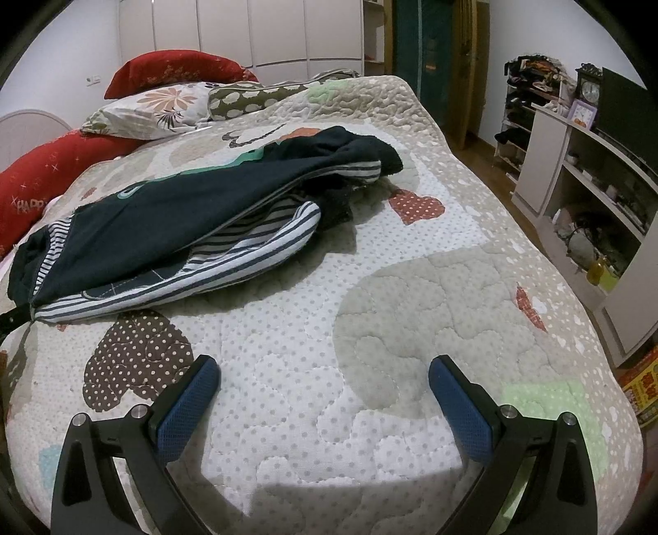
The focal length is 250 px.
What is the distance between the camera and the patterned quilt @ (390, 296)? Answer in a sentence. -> From where the picture was taken, the patterned quilt @ (390, 296) is about 4.8 in away.
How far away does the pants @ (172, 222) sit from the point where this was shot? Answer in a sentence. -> In camera coordinates, the pants @ (172, 222) has a depth of 5.6 in.
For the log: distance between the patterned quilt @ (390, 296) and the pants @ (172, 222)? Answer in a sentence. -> The estimated distance from the pants @ (172, 222) to the patterned quilt @ (390, 296) is 5.6 in.
